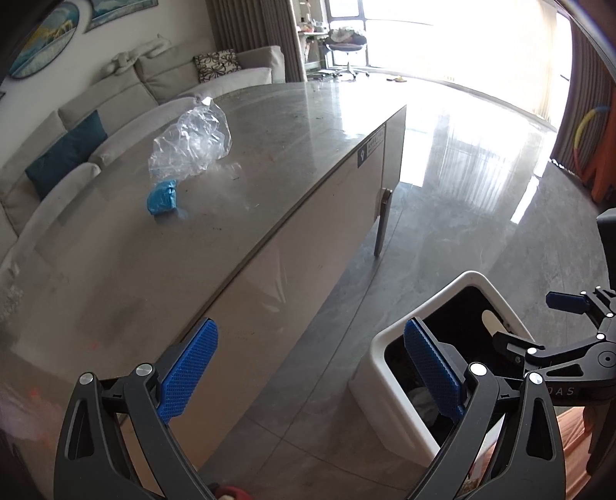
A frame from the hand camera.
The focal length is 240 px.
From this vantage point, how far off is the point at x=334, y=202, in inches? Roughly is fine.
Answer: 11 inches
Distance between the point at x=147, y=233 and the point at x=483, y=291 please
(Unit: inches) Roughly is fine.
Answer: 17 inches
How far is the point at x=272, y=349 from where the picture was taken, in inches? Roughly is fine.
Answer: 12 inches
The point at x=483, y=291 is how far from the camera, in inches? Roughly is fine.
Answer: 10 inches
